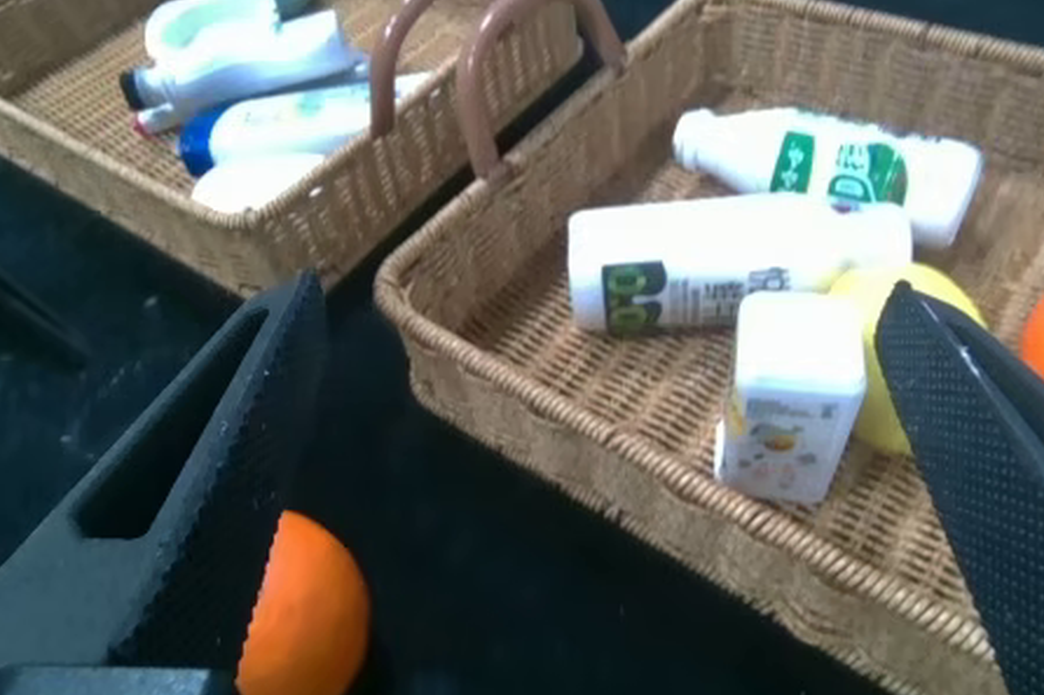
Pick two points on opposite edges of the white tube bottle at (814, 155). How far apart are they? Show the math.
Physical size ~ 14.6 cm
Edge pixels: (682, 117), (969, 201)
Size in the image = sqrt((969 - 682)**2 + (201 - 117)**2) = 299 px
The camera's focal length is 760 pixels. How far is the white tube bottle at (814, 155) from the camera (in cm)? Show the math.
Distance = focal length * physical size / size in the image = 760 * 14.6 / 299 = 37.1 cm
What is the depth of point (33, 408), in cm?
39.4
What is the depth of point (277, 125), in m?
0.459
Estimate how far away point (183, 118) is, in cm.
49.9
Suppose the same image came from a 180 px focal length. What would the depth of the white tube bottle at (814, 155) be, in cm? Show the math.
Distance = focal length * physical size / size in the image = 180 * 14.6 / 299 = 8.8 cm
